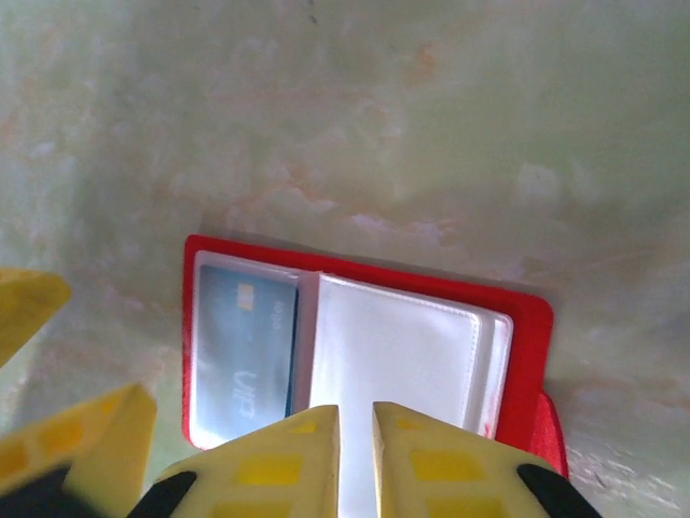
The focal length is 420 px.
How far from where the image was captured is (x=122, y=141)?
22.5 cm

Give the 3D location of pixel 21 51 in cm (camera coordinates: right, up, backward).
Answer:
(-20.8, 13.2, -26.5)

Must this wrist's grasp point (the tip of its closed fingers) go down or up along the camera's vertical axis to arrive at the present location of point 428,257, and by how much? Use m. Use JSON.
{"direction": "up", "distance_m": 0.037}

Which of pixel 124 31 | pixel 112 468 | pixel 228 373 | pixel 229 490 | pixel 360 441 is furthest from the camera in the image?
pixel 124 31

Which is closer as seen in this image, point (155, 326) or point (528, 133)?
point (528, 133)

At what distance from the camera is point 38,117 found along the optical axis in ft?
0.863

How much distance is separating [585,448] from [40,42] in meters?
0.347

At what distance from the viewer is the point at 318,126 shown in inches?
6.50

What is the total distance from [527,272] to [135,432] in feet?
0.447

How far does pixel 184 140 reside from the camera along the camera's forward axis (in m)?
0.202

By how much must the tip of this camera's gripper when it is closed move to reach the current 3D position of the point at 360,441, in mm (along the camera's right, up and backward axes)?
(3, -35, -71)

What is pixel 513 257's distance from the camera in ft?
0.442

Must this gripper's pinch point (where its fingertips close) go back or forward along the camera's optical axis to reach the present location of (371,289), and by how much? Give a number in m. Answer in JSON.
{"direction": "forward", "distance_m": 0.060}

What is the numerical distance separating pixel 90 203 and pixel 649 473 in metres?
0.287

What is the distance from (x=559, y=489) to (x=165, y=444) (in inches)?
9.06

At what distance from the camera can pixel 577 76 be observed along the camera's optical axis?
0.121 meters

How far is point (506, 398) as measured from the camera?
0.452 feet

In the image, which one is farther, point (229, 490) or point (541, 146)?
point (541, 146)

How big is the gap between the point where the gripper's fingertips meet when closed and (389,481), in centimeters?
3.1

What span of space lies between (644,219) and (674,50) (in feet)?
0.147

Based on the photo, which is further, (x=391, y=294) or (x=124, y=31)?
(x=124, y=31)

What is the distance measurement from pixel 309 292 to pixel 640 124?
120 millimetres

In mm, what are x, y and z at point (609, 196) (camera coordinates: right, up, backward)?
(76, 18, -120)

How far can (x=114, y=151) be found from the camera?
229 millimetres

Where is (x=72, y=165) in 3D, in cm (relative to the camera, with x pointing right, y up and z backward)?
(-16.6, 5.7, -25.0)

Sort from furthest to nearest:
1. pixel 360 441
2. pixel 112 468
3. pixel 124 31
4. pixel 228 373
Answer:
pixel 124 31 → pixel 228 373 → pixel 360 441 → pixel 112 468

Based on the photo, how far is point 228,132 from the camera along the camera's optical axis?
0.188 meters
